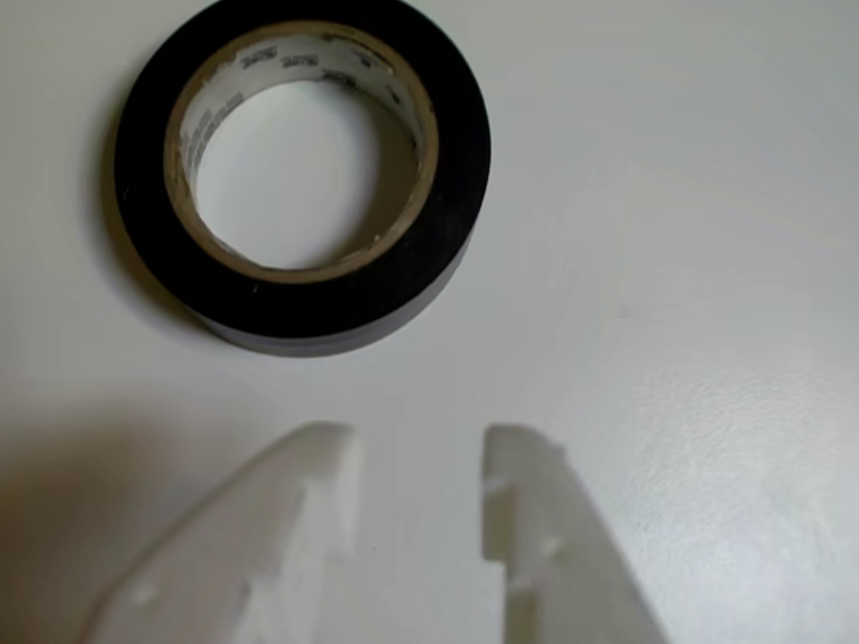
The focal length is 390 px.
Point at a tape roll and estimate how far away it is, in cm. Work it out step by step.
Location: (274, 34)
Edges: (182, 300), (431, 23)
Size in the image = √((431 - 182)² + (300 - 23)²) = 372 px
Real size ≈ 14.5 cm
Depth = focal length · real size / size in the image = 390 · 14.5 / 372 = 15.2 cm
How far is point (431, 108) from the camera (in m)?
0.153
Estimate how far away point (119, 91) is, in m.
0.169
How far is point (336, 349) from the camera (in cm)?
15.3
